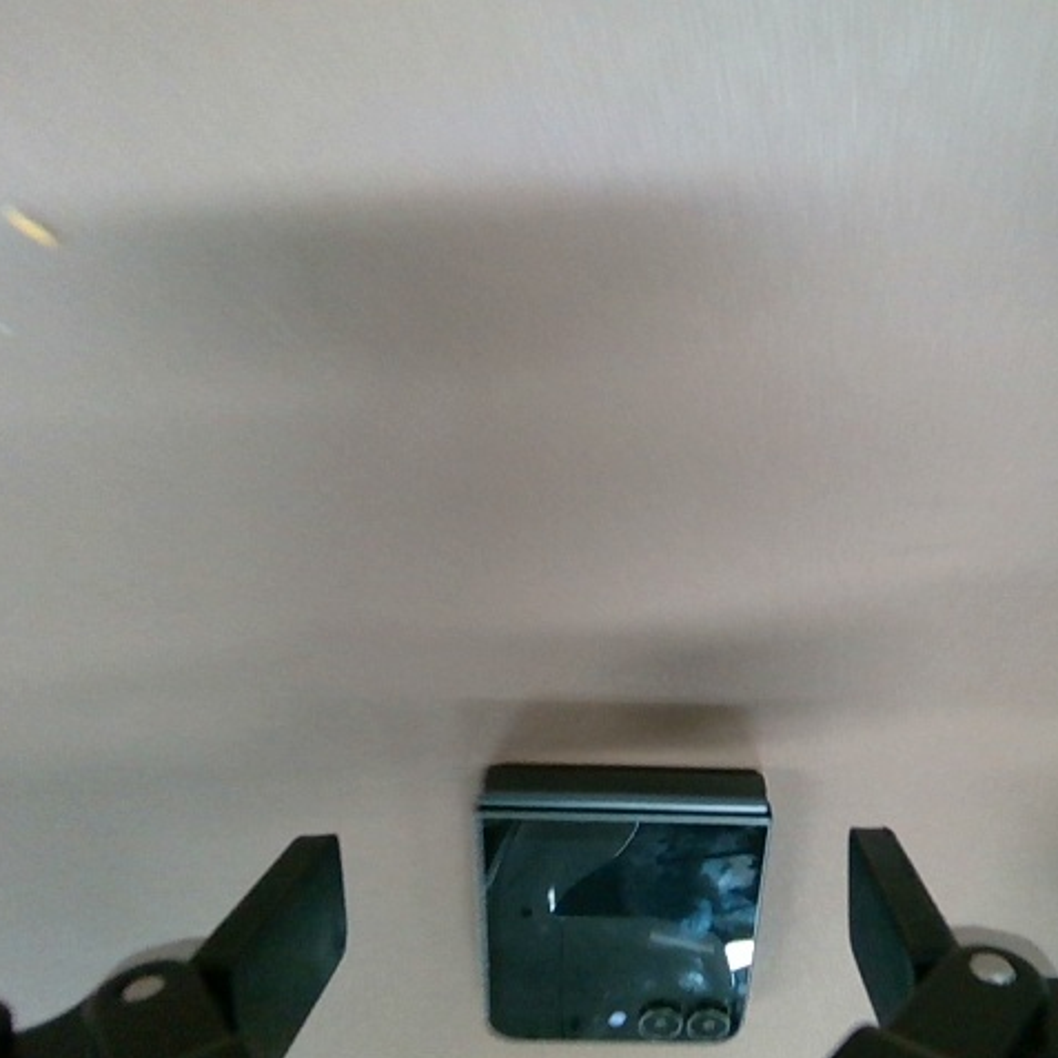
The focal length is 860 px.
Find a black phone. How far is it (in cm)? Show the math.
Pixel: (619, 872)
Endpoints: (483, 901), (760, 906)
Apparent size = √((760 - 483)² + (906 - 901)²) = 277 px
Physical size ≈ 7.0 cm
Depth = focal length · physical size / apparent size = 860 · 7.0 / 277 = 21.7 cm
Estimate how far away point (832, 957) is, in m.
0.25
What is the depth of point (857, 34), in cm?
16.0
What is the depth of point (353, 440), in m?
0.19
